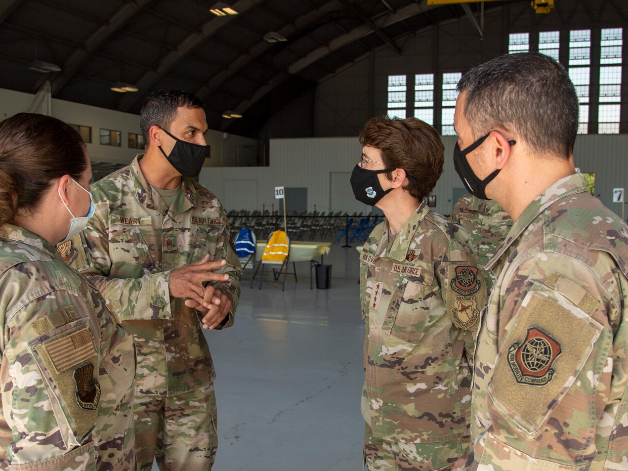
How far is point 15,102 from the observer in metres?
21.6

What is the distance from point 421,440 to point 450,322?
0.39 m

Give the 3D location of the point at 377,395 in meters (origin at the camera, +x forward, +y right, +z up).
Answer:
(2.07, 0.21, -0.54)

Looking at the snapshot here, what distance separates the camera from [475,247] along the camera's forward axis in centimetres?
515

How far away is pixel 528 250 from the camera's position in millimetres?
1109

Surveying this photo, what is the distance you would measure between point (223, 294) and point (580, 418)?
4.53 feet

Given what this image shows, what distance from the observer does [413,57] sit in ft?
93.0

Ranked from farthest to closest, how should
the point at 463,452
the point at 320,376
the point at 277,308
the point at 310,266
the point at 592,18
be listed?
1. the point at 592,18
2. the point at 310,266
3. the point at 277,308
4. the point at 320,376
5. the point at 463,452

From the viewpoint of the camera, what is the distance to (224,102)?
28727 millimetres

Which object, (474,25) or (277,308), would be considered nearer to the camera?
(277,308)

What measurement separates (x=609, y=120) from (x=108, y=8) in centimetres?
1980

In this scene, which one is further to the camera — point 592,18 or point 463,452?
point 592,18

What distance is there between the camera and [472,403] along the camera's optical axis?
4.07ft

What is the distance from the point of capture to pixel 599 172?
967 inches

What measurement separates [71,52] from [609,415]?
892 inches

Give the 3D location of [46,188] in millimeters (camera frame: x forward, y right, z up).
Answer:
(1319, -570, 99)

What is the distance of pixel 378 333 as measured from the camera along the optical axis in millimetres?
2094

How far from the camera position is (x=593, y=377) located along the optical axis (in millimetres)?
1006

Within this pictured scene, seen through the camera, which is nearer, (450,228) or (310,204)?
(450,228)

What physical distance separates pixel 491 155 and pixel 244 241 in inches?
348

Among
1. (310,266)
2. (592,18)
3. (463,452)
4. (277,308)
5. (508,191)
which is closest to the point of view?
(508,191)

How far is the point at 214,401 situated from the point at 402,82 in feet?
91.2

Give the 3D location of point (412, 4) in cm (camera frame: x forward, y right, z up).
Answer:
(2549, 395, 927)
